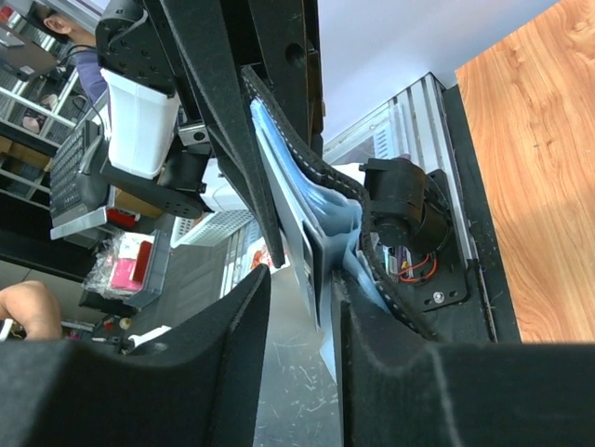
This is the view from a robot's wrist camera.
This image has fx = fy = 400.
**Question:** Please report the distance between the lens and point (359, 216).
**Answer:** 12.2 cm

**Question:** Please report the distance between the lens and point (238, 106).
**Answer:** 15.6 cm

**Question:** Please report the distance between the lens and point (473, 98).
**Answer:** 57.5 cm

**Question:** Please report the distance between the lens and point (484, 124).
**Answer:** 54.2 cm

**Question:** Please report the distance between the lens and point (537, 234).
**Answer:** 42.6 cm

**Question:** Please report the distance between the lens and point (508, 143).
**Answer:** 50.0 cm

**Question:** What is the depth value of point (45, 299)?
**Answer:** 100.4 cm

